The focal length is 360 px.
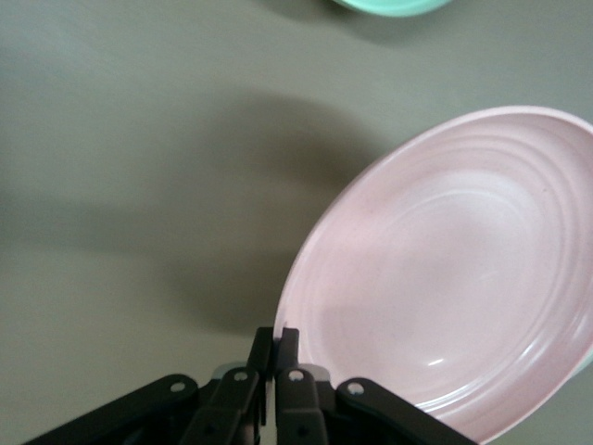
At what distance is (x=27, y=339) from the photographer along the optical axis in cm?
28.3

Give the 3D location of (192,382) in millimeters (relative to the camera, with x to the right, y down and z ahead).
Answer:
(-35, 51, 117)

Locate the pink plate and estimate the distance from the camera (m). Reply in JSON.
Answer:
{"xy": [454, 269], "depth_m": 0.195}

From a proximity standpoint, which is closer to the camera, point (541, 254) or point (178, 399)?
point (178, 399)

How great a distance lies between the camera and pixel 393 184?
0.164 metres

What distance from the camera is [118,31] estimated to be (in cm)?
22.5

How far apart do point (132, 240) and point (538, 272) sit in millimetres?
273

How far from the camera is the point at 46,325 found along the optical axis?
282mm

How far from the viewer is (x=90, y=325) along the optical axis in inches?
11.37

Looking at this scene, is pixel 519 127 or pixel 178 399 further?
pixel 519 127

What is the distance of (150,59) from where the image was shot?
23.4cm

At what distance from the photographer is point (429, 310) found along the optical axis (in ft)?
0.658

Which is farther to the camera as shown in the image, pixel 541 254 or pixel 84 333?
pixel 84 333

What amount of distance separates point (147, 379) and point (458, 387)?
0.254 metres

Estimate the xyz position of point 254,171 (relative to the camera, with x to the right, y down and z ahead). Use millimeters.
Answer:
(-34, -41, 271)

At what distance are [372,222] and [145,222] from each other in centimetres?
17.9

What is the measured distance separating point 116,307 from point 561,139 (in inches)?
12.31

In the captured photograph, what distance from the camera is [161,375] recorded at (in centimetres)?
31.6
